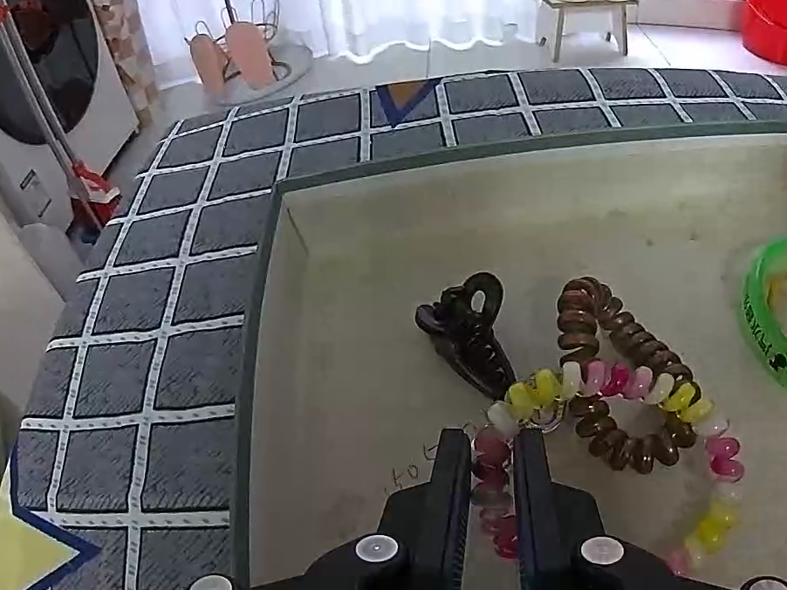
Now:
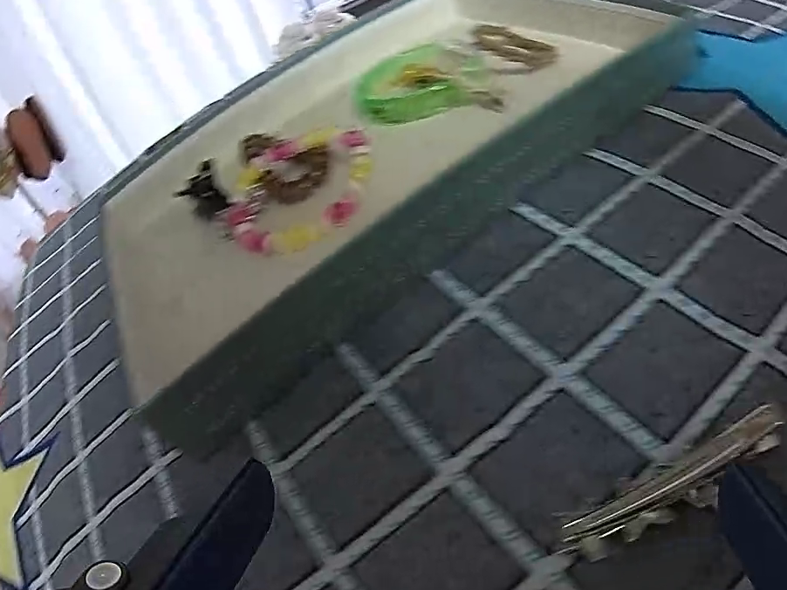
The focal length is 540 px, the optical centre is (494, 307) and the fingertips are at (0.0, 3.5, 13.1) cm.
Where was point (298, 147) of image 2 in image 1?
[655, 391]
